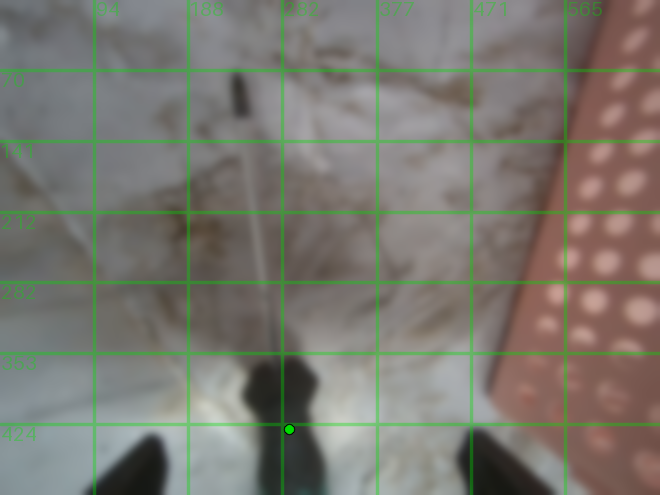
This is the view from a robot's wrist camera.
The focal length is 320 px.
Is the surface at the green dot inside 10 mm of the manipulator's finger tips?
no
